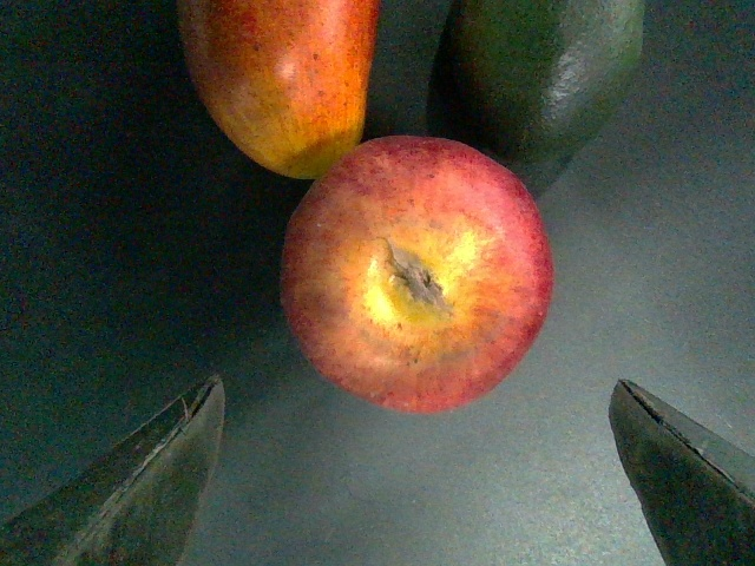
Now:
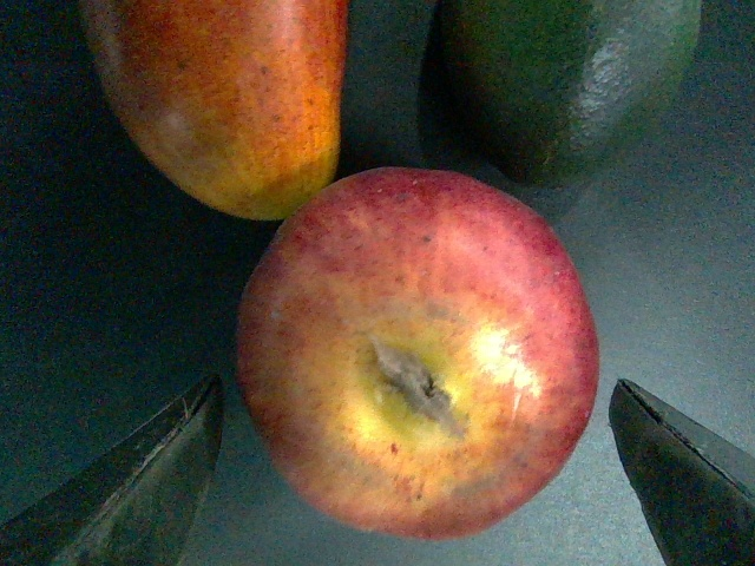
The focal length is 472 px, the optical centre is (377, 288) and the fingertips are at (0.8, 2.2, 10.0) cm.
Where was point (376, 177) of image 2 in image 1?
[396, 139]
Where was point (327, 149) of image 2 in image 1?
[355, 122]
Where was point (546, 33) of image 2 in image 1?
[526, 41]
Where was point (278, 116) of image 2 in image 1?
[323, 92]
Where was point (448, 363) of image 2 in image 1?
[442, 263]
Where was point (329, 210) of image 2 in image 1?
[361, 156]
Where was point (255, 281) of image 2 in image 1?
[303, 205]
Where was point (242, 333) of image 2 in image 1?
[291, 242]
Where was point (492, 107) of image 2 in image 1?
[485, 96]
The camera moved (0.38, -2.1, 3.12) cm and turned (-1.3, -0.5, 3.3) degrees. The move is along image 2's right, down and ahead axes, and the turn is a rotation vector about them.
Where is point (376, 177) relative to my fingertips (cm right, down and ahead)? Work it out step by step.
In image 1: (396, 139)
Lens distortion: small
Without the rotation = (396, 139) rotated by (1.3, 0.5, -3.3) degrees = (391, 126)
Shift in y = 126 - 177 = -51 px
Pixels from centre = 126 - 288 = -162 px
Depth = (focal length × move down - pixels from centre × move ahead) / shift = (472 × (-2.1) - (-162) × 3.12) / (-51) = (-991.2 - (-505.44)) / (-51) = -485.76 / (-51) = 9.5 cm
Right of the camera = (x - centre x) × depth / focal length = (376 - 377) × 9.5 / 472 = 0.0 cm
Down from the camera = (y - centre y) × depth / focal length = (177 - 288) × 9.5 / 472 = -2.2 cm
Offset = (right, down, depth) - fingertips = (0.0, -2.2, 9.5) - (0.8, 2.2, 10.0) = (-0.8, -4.4, -0.5) cm
Between the fingers? no
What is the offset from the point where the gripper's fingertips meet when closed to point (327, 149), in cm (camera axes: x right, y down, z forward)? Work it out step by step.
In image 1: (355, 122)
Lens distortion: small
Without the rotation = (355, 122) rotated by (1.3, 0.5, -3.3) degrees = (349, 111)
Shift in y = 111 - 149 = -38 px
Pixels from centre = 111 - 288 = -177 px
Depth = (focal length × move down - pixels from centre × move ahead) / shift = (472 × (-2.1) - (-177) × 3.12) / (-38) = (-991.2 - (-552.24)) / (-38) = -438.96 / (-38) = 11.6 cm
Right of the camera = (x - centre x) × depth / focal length = (327 - 377) × 11.6 / 472 = -1.2 cm
Down from the camera = (y - centre y) × depth / focal length = (149 - 288) × 11.6 / 472 = -3.4 cm
Offset = (right, down, depth) - fingertips = (-1.2, -3.4, 11.6) - (0.8, 2.2, 10.0) = (-2.0, -5.6, 1.6) cm
Between the fingers? no
